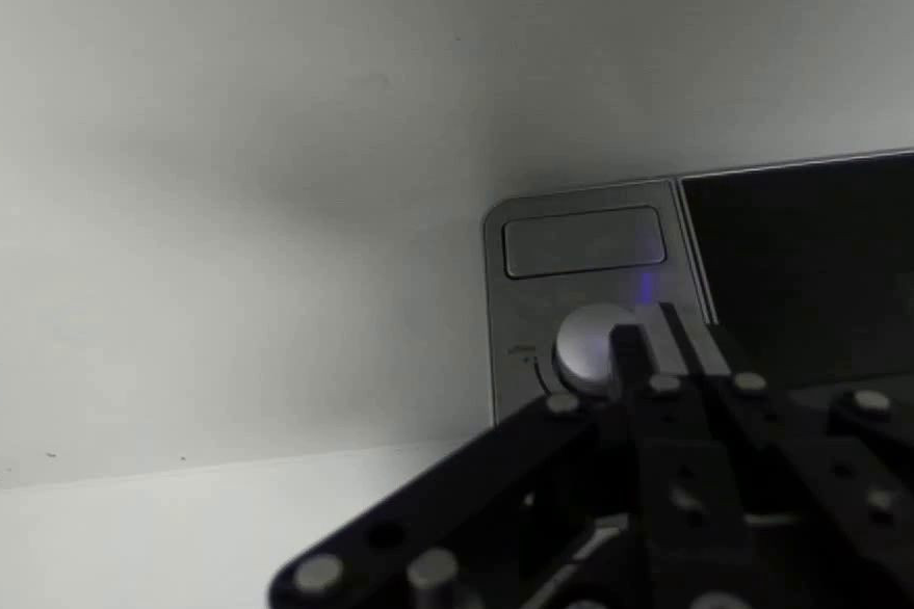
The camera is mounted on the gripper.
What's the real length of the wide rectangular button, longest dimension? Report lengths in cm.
6
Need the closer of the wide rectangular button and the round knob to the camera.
round knob
